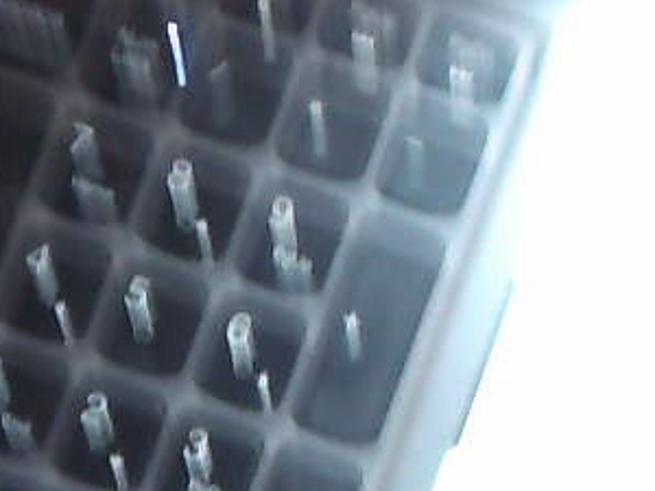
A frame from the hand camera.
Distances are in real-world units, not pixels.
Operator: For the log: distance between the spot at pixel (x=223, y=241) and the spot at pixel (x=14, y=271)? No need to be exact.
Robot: 32 millimetres
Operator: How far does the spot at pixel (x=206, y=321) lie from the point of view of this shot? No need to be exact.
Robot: 149 millimetres
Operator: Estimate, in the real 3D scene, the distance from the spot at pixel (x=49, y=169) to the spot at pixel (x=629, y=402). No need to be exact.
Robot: 102 millimetres
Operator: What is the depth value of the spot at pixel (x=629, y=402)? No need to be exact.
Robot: 169 millimetres
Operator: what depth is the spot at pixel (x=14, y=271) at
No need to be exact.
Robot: 149 millimetres
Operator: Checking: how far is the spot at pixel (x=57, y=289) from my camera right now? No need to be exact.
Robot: 149 millimetres
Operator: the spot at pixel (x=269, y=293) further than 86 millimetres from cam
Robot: yep
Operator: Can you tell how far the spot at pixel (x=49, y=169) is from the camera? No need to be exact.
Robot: 148 millimetres
